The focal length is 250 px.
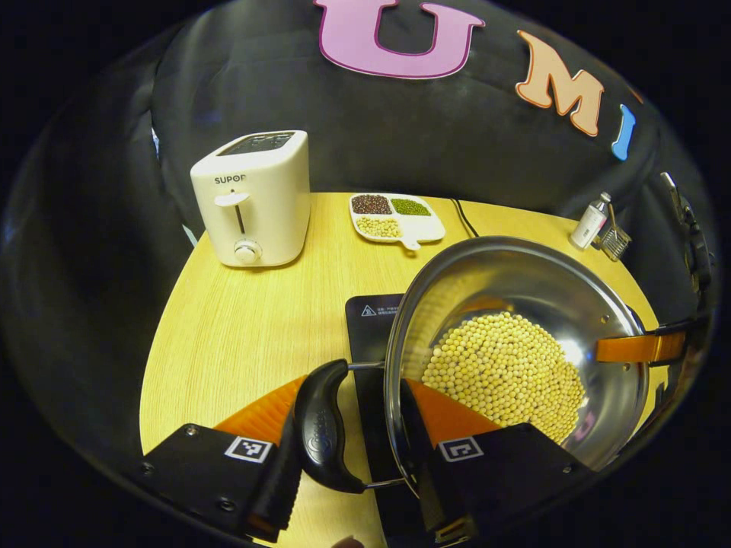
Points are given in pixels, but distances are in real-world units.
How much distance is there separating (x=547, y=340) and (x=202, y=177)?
420 millimetres

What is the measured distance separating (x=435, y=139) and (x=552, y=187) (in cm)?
39.1

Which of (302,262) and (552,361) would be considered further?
(302,262)

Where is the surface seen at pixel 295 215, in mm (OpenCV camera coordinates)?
(-81, -79, 270)

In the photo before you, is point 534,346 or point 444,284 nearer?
point 444,284

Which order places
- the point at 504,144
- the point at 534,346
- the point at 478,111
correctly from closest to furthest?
the point at 534,346, the point at 478,111, the point at 504,144

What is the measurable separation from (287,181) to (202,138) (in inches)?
12.42

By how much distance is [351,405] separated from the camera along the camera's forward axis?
0.182 meters

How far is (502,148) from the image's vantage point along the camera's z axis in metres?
0.402

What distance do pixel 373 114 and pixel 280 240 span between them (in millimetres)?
312

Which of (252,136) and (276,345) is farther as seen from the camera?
(252,136)

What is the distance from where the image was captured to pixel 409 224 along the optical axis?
385 millimetres

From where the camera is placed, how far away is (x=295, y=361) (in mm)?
213

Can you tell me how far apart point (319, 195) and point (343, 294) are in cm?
27.3

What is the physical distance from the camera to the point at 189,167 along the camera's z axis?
0.361 meters

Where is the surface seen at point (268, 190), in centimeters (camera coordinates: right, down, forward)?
(-9.8, -9.7, 22.0)

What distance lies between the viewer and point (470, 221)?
447 mm

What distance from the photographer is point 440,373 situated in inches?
6.87

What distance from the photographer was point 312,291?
0.279 meters

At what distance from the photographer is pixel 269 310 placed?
0.827 ft

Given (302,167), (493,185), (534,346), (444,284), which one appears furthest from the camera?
(493,185)

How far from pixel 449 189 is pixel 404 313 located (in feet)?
1.570

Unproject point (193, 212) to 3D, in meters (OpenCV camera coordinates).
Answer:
(-0.406, -0.168, 0.456)
